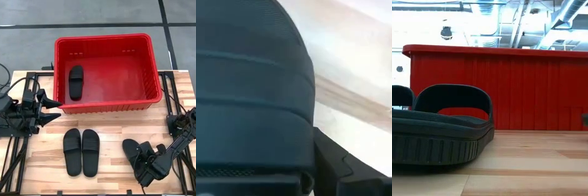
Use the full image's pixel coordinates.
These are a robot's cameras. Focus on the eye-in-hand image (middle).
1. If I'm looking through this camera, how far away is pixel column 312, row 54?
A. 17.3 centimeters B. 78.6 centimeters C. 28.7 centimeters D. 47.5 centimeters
A
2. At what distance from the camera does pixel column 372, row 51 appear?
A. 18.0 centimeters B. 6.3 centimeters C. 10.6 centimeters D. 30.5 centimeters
A
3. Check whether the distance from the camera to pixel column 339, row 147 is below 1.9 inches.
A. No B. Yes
A
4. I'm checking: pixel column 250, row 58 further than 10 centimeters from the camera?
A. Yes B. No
B
